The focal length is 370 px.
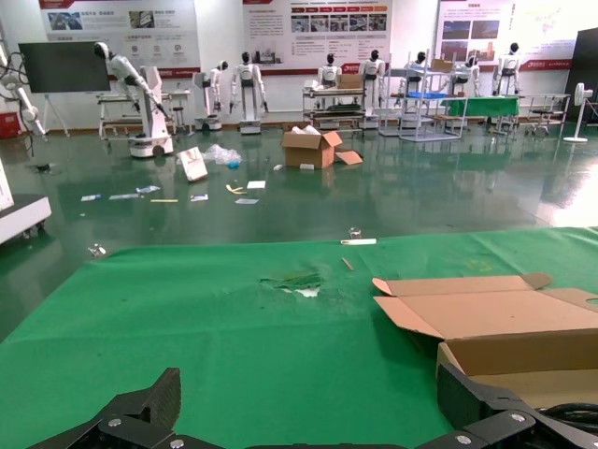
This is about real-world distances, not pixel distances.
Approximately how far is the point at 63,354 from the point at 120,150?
17.376 ft

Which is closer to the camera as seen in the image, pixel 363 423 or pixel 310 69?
pixel 363 423

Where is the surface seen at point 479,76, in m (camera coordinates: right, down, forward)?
(2.791, -2.228, 5.532)

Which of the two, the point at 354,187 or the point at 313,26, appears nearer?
the point at 354,187

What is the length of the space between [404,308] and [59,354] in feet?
1.47

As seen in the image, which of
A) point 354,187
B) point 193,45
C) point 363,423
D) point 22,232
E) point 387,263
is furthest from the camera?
point 193,45

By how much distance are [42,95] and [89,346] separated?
6652 mm

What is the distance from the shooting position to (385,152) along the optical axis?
4.75 metres

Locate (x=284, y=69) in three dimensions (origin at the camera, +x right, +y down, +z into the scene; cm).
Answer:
(-18.6, -237.9, 569.0)

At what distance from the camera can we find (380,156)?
14.955 ft

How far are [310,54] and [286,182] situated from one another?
290.1 cm

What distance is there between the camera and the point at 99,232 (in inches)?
104.68

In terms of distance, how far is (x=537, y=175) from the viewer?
3.75m

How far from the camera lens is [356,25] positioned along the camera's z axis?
551.1cm

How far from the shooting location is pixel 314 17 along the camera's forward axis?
5421 millimetres

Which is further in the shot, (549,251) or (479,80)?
(479,80)

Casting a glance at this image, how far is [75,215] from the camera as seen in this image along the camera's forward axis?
294.3 centimetres

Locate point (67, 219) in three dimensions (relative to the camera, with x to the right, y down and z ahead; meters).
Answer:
(-1.806, -0.026, 2.870)

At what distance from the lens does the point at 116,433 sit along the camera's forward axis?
4.11 inches

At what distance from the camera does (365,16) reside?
5463 millimetres

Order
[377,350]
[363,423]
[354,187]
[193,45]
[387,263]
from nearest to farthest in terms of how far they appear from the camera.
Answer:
[363,423] → [377,350] → [387,263] → [354,187] → [193,45]

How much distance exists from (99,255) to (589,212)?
3.40 meters

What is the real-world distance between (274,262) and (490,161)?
4325 mm
